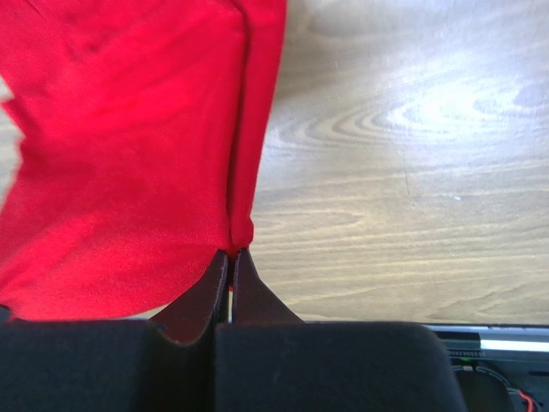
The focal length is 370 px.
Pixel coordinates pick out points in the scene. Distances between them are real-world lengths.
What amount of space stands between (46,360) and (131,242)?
279 mm

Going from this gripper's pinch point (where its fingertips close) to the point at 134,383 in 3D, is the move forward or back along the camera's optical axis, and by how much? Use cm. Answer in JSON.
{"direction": "back", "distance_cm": 11.5}

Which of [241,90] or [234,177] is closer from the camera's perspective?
[241,90]

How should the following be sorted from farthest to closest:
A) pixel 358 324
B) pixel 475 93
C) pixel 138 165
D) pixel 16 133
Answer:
pixel 16 133 > pixel 138 165 > pixel 475 93 > pixel 358 324

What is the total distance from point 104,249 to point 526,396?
0.394 m

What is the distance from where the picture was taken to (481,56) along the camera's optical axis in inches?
9.23

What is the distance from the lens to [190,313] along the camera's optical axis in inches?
3.20

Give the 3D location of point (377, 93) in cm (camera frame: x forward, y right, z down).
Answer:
(25.4, 6.8, -7.5)

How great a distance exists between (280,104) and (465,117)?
0.402ft

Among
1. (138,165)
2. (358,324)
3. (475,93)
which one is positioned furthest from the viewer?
(138,165)

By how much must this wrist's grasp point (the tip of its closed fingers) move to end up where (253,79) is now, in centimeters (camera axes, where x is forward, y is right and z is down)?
(10.7, 0.1, -10.8)

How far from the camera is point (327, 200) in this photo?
0.299 metres

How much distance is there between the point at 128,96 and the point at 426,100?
0.210 m

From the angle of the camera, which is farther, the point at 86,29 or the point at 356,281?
the point at 356,281

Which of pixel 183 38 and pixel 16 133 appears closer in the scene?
pixel 183 38

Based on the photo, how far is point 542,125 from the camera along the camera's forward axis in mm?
247

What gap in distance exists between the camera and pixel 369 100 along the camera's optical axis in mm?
258

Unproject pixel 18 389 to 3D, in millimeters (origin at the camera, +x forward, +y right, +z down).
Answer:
(29, -21, 15)

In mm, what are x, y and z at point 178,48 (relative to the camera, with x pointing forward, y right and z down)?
(250, -66, -107)

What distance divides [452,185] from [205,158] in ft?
0.590

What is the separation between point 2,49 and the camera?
10.75 inches

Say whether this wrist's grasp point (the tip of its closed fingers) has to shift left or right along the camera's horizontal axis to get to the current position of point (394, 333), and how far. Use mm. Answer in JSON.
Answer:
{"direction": "right", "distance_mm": 26}

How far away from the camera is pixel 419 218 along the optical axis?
0.293m

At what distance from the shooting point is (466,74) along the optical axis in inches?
9.45

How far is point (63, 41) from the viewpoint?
0.857 ft

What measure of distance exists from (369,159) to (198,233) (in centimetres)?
14.0

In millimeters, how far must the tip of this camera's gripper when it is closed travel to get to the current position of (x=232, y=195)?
139
